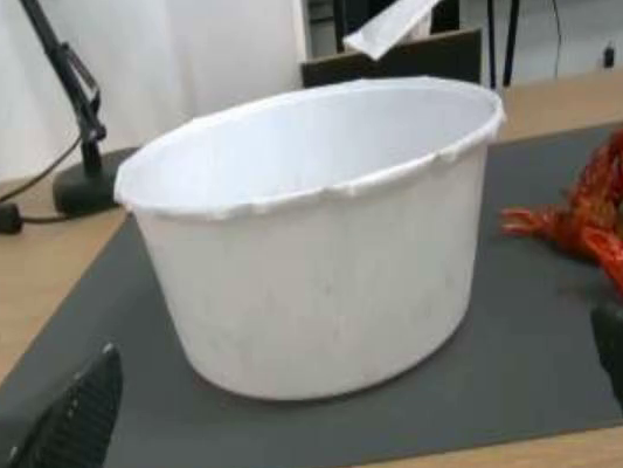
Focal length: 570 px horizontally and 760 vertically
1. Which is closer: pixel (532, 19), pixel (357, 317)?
pixel (357, 317)
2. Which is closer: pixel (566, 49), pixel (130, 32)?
pixel (130, 32)
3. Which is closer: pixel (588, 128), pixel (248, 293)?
pixel (248, 293)
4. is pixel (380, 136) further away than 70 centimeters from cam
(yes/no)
no
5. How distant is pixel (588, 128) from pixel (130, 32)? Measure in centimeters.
about 62.1 centimeters
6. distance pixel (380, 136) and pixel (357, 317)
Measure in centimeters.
about 17.9 centimeters
